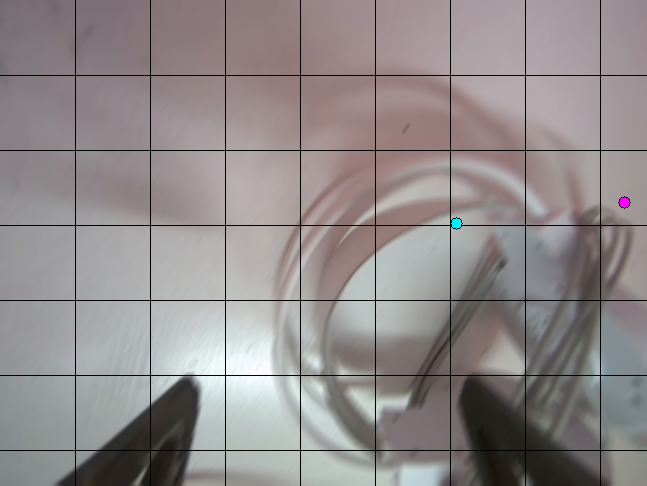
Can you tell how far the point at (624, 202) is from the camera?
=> 24.2 centimetres
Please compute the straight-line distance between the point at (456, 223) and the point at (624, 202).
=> 19.3 centimetres
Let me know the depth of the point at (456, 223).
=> 18.9 centimetres
